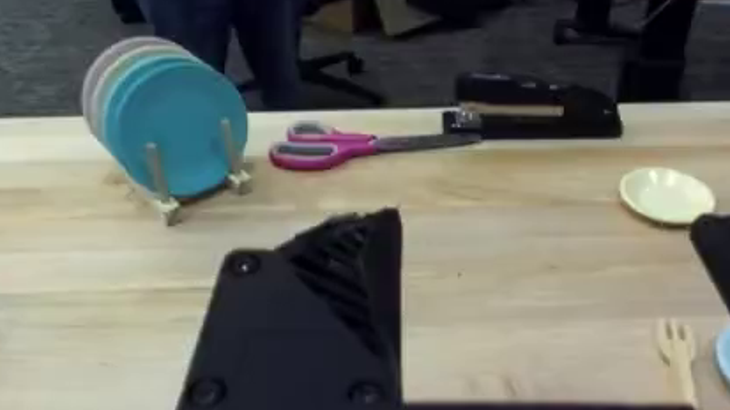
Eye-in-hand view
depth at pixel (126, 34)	303 centimeters.
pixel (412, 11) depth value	306 centimeters.
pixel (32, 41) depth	301 centimeters.
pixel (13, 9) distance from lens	334 centimeters.
